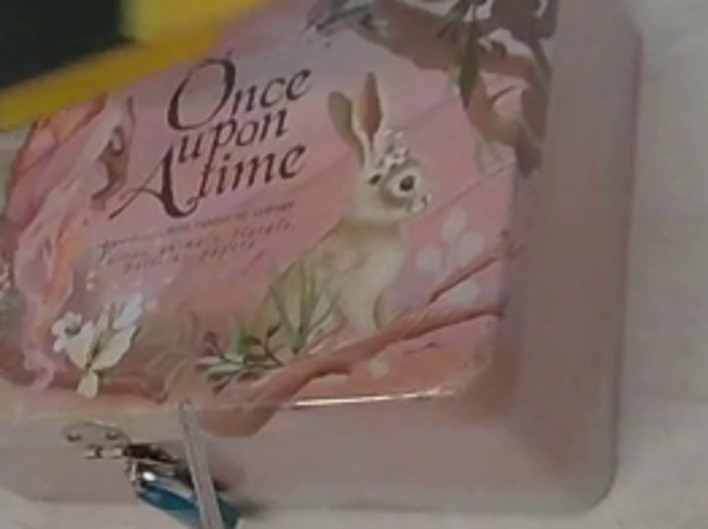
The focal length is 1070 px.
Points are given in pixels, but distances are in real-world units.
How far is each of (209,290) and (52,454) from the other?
0.082m

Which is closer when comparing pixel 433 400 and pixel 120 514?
pixel 433 400

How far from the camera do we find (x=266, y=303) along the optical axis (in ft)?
0.892

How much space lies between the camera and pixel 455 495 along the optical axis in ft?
0.964

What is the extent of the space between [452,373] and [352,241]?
0.050 meters

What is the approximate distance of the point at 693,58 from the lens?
1.154ft

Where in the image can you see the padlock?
[174, 484]

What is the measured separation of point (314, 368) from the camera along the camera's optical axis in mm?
253

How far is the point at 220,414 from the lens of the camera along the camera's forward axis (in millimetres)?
265

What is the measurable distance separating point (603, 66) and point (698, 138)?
41 millimetres

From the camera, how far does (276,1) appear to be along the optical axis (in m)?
0.335

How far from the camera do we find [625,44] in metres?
0.342

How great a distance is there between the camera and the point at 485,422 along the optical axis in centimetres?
24.1

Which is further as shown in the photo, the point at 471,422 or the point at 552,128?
the point at 552,128

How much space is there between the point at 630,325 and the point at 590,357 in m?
0.037

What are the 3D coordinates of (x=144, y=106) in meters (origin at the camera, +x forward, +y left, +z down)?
(0.345, 0.069, -0.052)

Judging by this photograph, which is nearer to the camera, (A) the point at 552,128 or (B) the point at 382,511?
(A) the point at 552,128

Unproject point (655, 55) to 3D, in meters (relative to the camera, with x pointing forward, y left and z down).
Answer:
(0.360, -0.098, -0.068)
